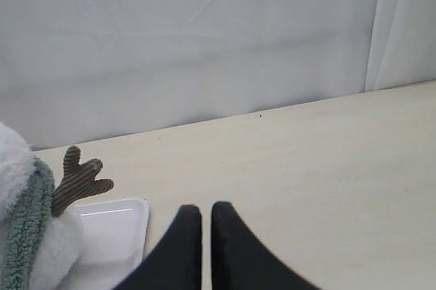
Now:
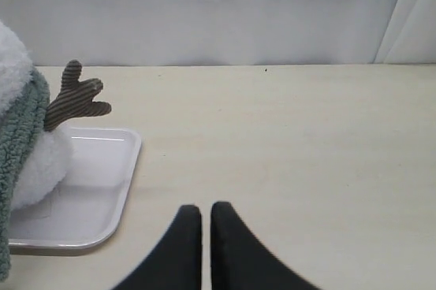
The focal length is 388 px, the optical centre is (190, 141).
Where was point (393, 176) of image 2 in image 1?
[402, 203]
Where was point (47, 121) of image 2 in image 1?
[54, 207]
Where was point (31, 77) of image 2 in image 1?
[35, 168]
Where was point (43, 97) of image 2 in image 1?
[48, 185]
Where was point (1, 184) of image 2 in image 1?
[17, 277]
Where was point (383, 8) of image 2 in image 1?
[360, 40]
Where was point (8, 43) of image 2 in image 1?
[9, 142]
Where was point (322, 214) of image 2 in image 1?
[338, 255]
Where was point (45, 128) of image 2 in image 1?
[53, 214]
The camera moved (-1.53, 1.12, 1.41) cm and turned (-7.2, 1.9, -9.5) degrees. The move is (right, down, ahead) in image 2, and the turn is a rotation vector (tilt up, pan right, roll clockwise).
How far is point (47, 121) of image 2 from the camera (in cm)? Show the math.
Same point in image 1: (54, 207)
Lens distortion: small
Without the rotation = (54, 207) rotated by (7.2, -1.9, 9.5) degrees = (36, 134)
Parallax in y = 134 - 121 = 13 px
Pixels from centre = 134 - 141 = -7 px
Depth = (focal length * move down - pixels from centre * move ahead) / parallax = (388 * 1.12 - (-7) * 1.41) / 13 = (434.56 - (-9.87)) / 13 = 444.43 / 13 = 34.2 cm
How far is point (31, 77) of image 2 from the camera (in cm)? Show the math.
Same point in image 1: (35, 168)
Lens distortion: small
Without the rotation = (35, 168) rotated by (7.2, -1.9, 9.5) degrees = (21, 92)
Parallax in y = 92 - 77 = 15 px
Pixels from centre = 92 - 141 = -49 px
Depth = (focal length * move down - pixels from centre * move ahead) / parallax = (388 * 1.12 - (-49) * 1.41) / 15 = (434.56 - (-69.09)) / 15 = 503.65 / 15 = 33.6 cm
